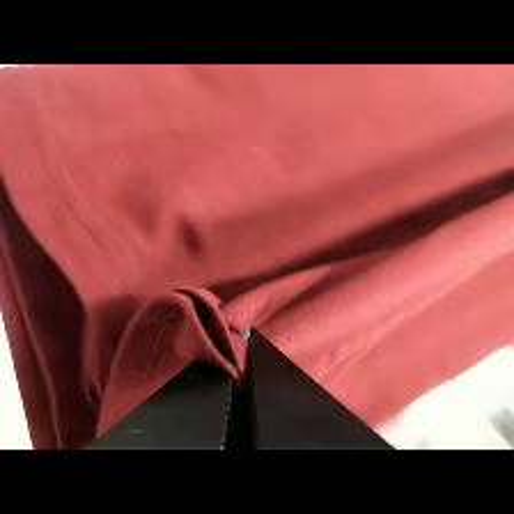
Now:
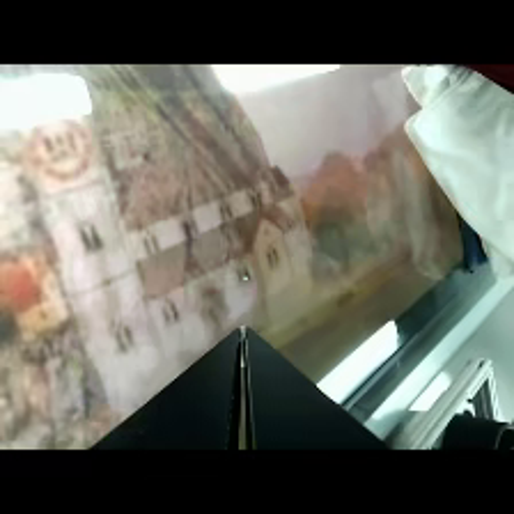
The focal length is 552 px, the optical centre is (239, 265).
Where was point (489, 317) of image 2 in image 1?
out of view
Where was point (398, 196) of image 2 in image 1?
out of view
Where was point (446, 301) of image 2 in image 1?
out of view
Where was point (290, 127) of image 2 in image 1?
out of view
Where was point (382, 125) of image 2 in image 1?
out of view
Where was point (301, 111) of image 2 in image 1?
out of view
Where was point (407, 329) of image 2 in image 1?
out of view
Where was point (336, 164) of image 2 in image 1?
out of view
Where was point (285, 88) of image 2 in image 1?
out of view
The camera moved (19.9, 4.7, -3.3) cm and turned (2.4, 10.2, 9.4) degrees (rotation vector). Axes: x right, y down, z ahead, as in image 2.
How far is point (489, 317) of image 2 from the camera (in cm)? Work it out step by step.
Same point in image 1: out of view, so can't triangulate
Depth ≈ 93.9 cm
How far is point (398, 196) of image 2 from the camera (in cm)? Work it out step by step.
Same point in image 1: out of view, so can't triangulate
Depth ≈ 71.6 cm
